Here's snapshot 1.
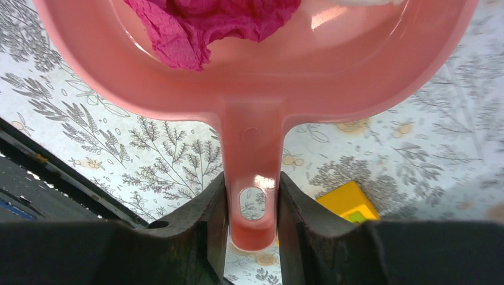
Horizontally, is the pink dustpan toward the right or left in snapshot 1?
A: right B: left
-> A
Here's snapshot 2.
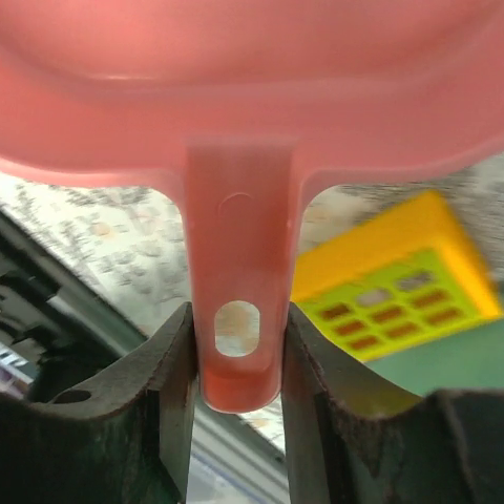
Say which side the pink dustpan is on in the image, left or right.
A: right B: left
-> B
